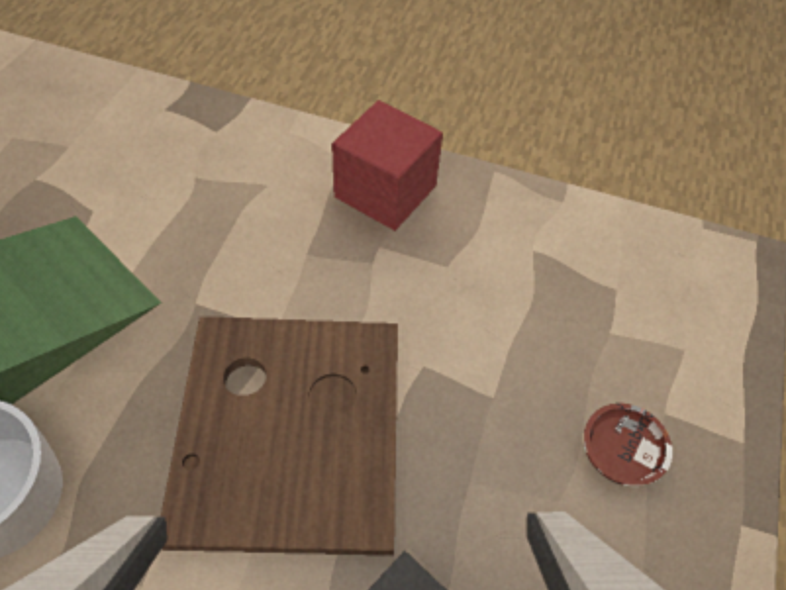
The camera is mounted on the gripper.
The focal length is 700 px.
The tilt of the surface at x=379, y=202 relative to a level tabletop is 90°.
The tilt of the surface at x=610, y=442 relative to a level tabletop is 0°.
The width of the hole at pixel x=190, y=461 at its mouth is 1.0 centimeters.
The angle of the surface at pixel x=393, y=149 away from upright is 90°.
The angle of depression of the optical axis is 55°.
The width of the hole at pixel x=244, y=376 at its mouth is 2.6 centimeters.
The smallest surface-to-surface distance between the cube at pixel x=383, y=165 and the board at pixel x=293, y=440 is 8.5 centimeters.
